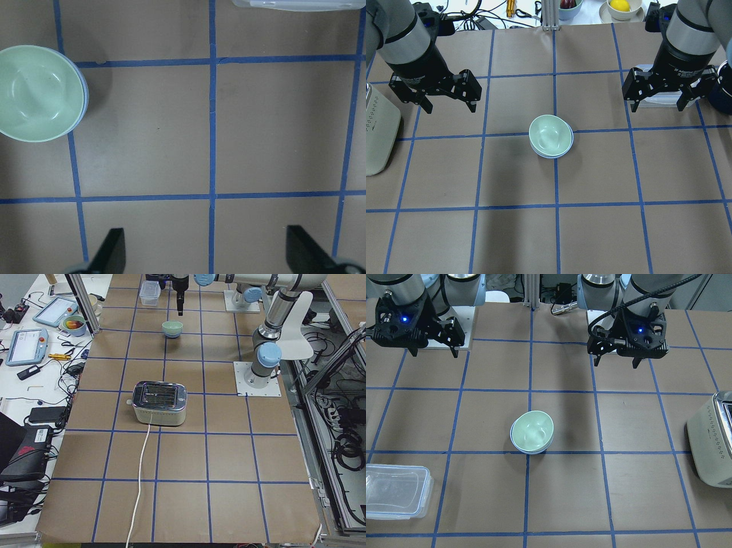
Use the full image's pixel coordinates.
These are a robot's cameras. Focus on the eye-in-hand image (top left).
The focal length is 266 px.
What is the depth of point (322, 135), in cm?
45.8
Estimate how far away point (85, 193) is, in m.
0.49
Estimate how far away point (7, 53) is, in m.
0.36
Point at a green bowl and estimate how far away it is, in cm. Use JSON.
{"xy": [36, 92], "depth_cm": 42.5}
